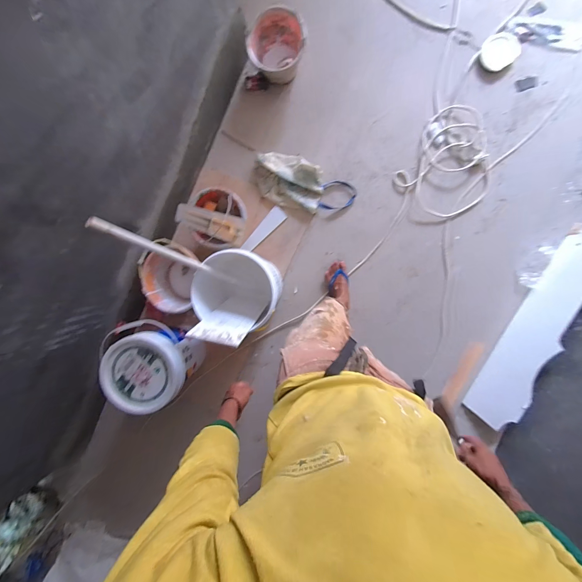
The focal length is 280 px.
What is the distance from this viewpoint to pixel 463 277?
126.8cm

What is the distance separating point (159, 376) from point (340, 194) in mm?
1088

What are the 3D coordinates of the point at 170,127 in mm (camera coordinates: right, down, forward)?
(-441, -602, 1026)

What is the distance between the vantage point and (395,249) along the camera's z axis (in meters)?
1.300

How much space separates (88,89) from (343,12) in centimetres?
124.2

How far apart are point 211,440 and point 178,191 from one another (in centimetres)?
111.5

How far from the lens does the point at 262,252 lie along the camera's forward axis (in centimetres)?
134.6

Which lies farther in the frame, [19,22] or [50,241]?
[50,241]

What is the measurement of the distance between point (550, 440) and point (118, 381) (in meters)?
1.610

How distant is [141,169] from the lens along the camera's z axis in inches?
37.95

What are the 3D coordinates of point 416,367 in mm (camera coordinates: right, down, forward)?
(602, 366, 1343)

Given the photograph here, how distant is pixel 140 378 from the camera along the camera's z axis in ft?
3.679

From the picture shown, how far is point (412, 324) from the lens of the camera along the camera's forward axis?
1.341m

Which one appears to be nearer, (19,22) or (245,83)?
(19,22)

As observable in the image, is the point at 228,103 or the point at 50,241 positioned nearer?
the point at 50,241

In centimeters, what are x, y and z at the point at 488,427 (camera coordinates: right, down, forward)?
(82.2, 56.5, 116.5)

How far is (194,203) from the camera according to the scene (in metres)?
1.198

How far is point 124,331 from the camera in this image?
123.0 centimetres

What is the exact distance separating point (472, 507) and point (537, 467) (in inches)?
46.07

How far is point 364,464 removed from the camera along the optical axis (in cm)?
25.0

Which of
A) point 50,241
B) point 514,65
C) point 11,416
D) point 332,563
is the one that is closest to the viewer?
point 332,563

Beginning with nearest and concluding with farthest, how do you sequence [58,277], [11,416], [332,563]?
[332,563]
[58,277]
[11,416]

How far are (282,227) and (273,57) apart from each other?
0.740m
